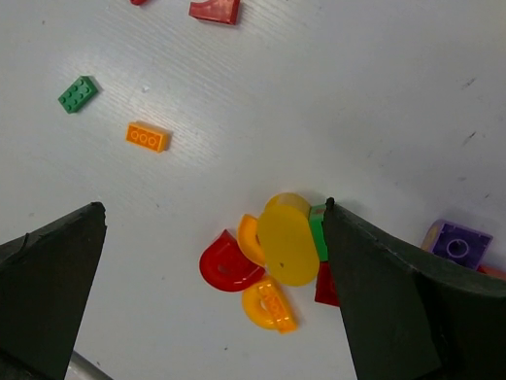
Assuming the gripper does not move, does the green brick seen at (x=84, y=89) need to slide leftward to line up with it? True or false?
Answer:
false
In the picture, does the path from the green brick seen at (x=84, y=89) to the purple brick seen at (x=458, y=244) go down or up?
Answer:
down
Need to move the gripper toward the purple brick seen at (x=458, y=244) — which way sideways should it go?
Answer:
right
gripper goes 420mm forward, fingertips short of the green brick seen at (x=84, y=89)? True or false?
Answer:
false
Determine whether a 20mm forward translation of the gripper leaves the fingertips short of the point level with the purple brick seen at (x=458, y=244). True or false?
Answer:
true
